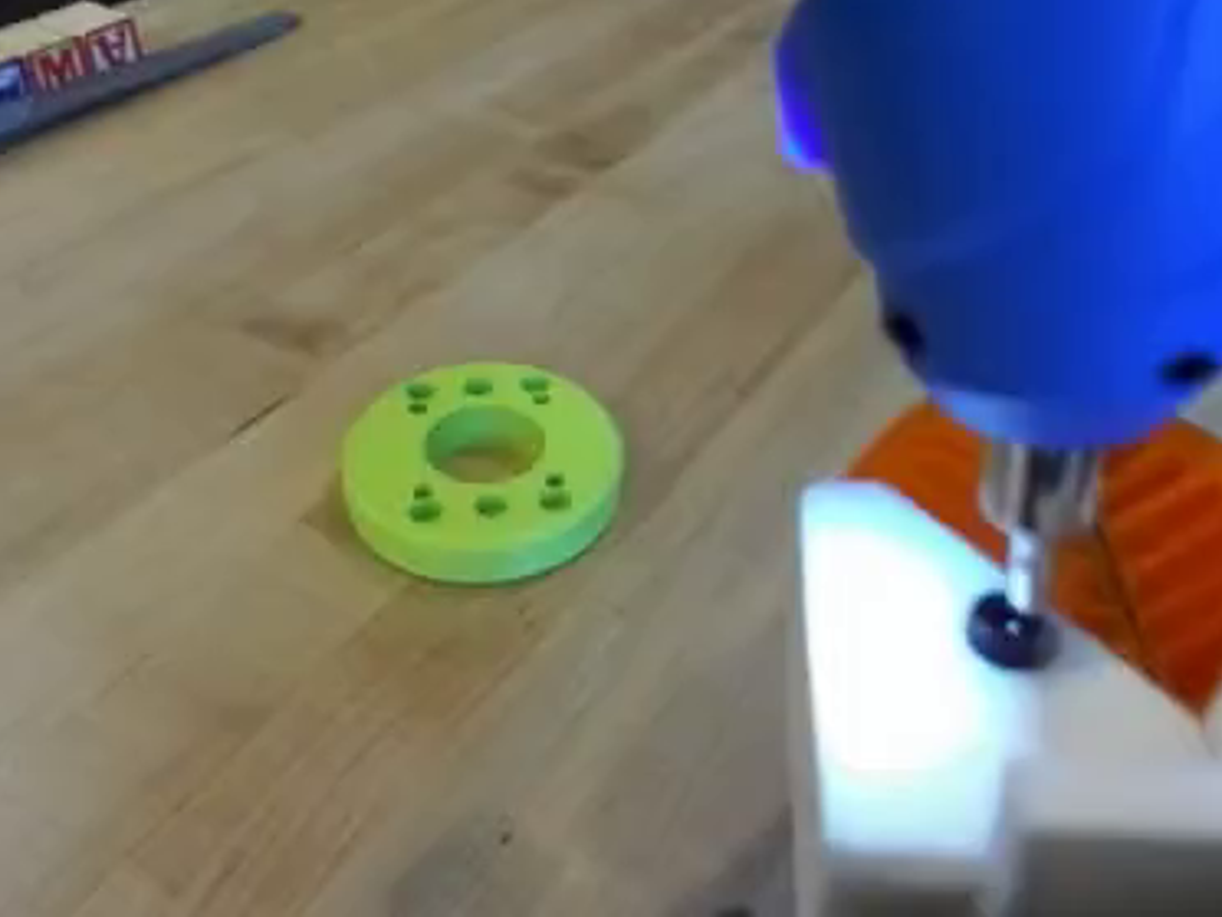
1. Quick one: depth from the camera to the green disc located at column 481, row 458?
Around 39.9 cm.
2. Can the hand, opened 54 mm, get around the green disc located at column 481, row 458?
No.
